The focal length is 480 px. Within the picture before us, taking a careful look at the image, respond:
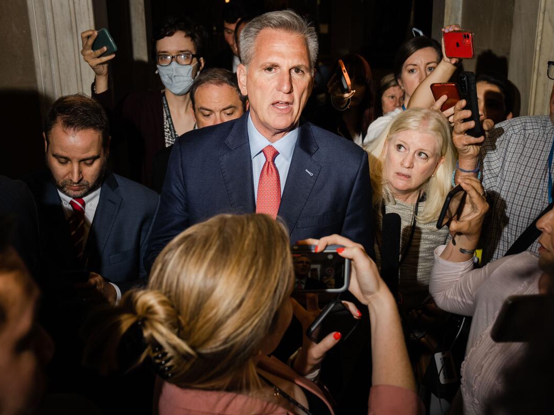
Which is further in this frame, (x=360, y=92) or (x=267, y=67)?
(x=360, y=92)

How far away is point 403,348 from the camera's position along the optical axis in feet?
4.29

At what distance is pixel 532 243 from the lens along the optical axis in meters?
2.18

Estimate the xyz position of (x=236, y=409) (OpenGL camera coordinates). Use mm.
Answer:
(-94, -466, -1121)

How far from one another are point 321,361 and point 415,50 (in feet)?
8.08

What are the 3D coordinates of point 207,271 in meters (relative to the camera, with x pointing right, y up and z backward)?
(-0.15, -0.14, -1.06)

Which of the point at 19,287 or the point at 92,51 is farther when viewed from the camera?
the point at 92,51

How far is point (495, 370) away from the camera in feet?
4.48

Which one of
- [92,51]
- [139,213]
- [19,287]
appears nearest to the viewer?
[19,287]

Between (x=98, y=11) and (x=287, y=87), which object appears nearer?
(x=287, y=87)

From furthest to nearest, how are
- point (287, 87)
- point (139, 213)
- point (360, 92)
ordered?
point (360, 92)
point (139, 213)
point (287, 87)

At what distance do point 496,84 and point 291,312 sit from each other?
2576 mm

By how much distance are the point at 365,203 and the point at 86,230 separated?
1.30m

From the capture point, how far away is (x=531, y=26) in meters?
3.47

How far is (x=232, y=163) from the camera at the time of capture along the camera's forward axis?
6.27 ft

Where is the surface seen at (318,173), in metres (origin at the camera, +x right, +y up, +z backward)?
(0.16, 0.13, -1.89)

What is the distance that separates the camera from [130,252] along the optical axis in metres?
2.28

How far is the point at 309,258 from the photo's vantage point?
4.59 feet

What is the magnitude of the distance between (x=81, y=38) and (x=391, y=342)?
2.95 m

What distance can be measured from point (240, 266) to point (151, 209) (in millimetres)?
1395

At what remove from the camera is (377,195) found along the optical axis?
7.96 ft

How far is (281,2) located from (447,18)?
6310mm

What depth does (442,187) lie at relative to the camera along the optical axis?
7.92 feet
